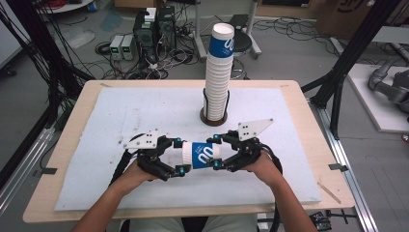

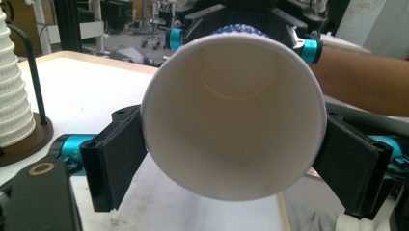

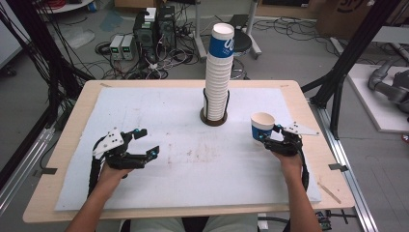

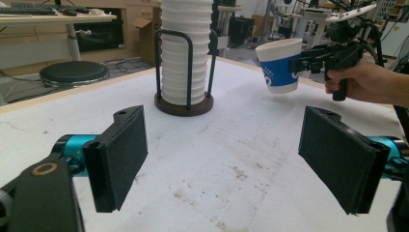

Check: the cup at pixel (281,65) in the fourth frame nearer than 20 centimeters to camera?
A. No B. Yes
A
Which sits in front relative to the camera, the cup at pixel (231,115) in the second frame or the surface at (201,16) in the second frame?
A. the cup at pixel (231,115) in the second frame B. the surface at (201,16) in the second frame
A
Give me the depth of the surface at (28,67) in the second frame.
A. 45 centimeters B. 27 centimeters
A
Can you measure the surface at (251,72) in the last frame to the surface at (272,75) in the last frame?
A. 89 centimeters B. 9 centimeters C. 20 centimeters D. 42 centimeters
C
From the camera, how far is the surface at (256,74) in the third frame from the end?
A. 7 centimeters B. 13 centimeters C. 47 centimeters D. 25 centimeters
B
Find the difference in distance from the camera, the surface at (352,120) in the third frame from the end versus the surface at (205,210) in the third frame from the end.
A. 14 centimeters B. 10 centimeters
A
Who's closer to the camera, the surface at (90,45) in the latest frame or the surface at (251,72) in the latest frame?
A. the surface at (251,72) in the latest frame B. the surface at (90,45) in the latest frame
A
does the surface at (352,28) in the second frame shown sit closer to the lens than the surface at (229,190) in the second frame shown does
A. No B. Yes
A
